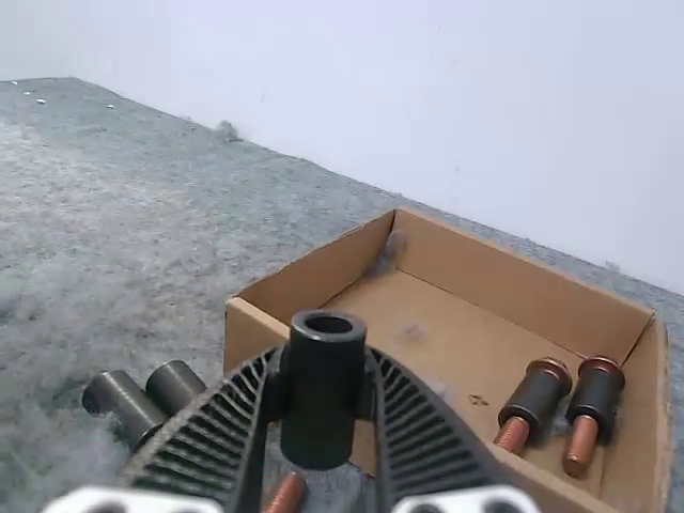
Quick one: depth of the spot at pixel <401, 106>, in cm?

41.4

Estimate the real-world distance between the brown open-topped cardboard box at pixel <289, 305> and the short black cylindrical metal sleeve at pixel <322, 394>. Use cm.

12.3

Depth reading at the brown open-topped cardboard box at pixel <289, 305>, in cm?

23.1

